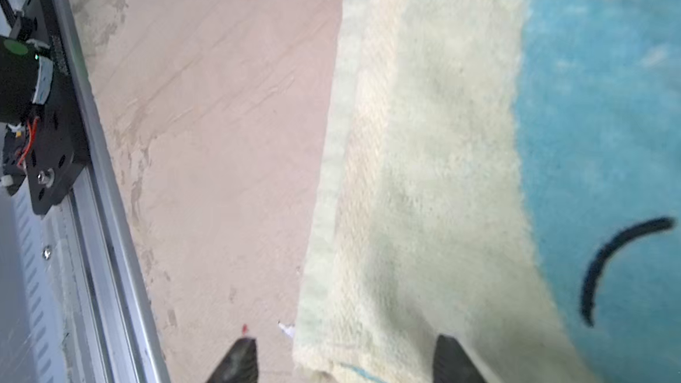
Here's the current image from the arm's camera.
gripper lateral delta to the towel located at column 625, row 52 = right by 0.069 m
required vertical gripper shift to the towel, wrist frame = up by 0.063 m
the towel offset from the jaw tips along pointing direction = 0.032 m
